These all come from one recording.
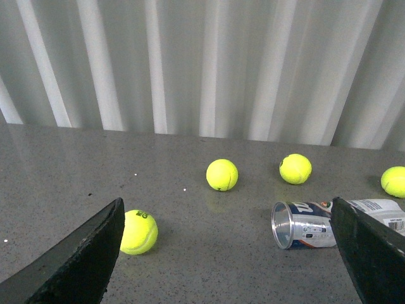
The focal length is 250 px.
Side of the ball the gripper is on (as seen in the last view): right
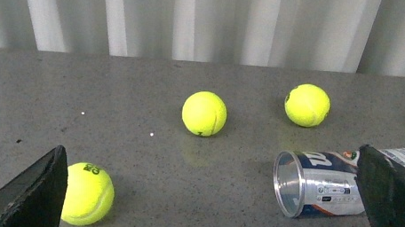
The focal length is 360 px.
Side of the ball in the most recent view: left.
